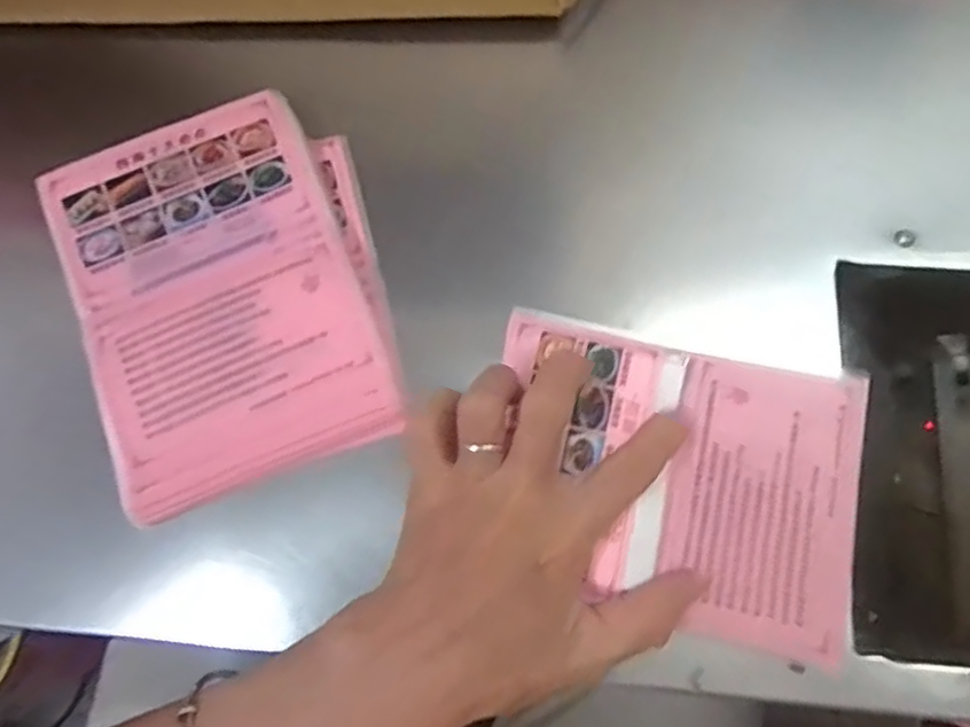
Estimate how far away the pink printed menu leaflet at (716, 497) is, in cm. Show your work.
Opposite edges: (501, 360), (863, 437)
True size ≈ 15.9 cm
Size in pixels = √((863 - 501)² + (437 - 360)²) = 370 px
Focal length ≈ 730 px
Depth = focal length · true size / size in pixels = 730 · 15.9 / 370 = 31.4 cm
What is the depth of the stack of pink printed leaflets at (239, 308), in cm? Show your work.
Opposite edges: (149, 131), (277, 470)
True size ≈ 17.1 cm
Size in pixels = √((277 - 149)² + (470 - 131)²) = 362 px
Depth = focal length · true size / size in pixels = 730 · 17.1 / 362 = 34.5 cm
